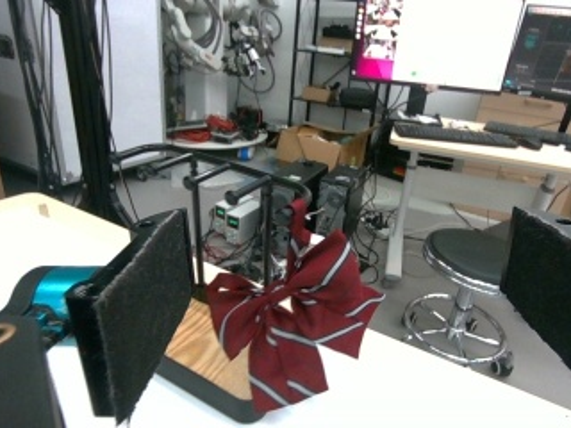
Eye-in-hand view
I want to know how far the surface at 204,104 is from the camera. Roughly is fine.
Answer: 3.1 m
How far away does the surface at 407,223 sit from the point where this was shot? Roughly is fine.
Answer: 2.3 m
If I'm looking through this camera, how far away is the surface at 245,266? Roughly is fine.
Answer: 1.6 m
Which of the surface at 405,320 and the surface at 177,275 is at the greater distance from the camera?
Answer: the surface at 405,320
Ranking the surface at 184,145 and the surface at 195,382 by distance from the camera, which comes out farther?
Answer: the surface at 184,145
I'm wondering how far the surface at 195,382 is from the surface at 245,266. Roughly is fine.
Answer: 1.3 m
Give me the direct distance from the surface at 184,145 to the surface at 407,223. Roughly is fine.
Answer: 1.7 m
